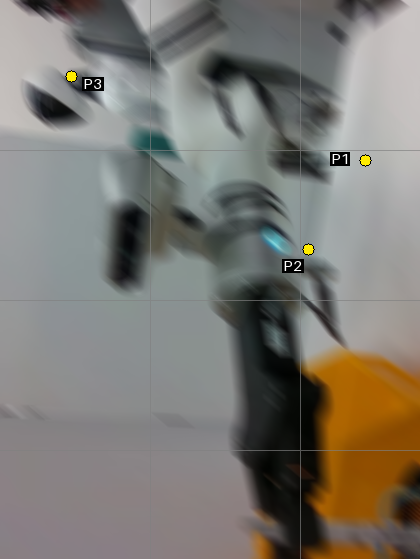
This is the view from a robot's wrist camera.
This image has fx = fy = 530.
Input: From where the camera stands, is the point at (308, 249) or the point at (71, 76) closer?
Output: The point at (308, 249).
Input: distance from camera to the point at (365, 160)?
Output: ~26.1 inches.
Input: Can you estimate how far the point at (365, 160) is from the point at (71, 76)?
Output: ~73.1 inches.
